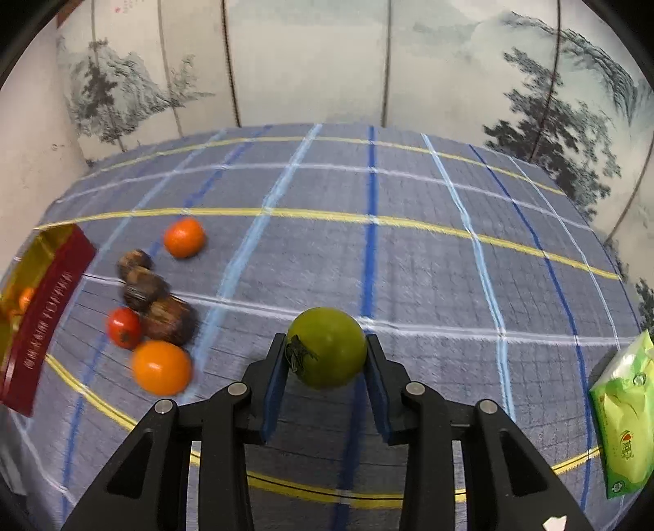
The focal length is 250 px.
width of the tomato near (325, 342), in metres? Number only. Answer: 0.034
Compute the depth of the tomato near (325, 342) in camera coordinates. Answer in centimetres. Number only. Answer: 9.5
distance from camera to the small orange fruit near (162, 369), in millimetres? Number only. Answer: 115
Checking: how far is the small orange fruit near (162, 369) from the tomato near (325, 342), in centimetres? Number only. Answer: 10.0
